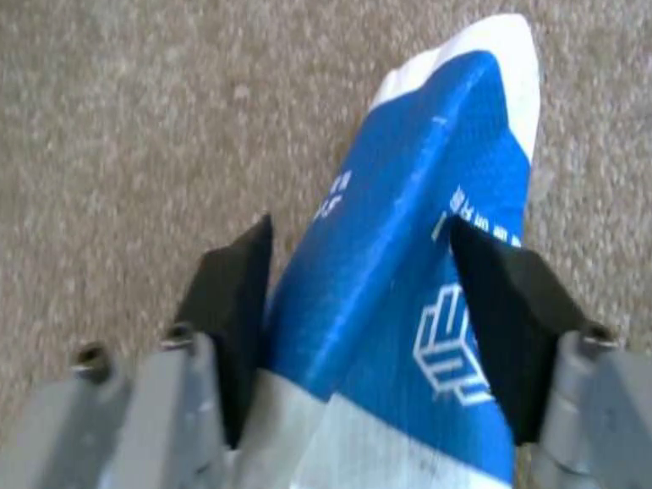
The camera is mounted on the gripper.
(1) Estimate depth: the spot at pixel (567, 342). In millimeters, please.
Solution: 79 mm
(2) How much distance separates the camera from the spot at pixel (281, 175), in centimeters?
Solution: 16 cm
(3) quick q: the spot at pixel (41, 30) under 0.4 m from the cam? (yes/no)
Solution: yes
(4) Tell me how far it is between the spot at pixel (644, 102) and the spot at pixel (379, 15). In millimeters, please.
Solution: 110 mm
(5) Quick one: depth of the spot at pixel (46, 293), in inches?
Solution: 6 in
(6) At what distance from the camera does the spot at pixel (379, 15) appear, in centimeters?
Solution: 18 cm
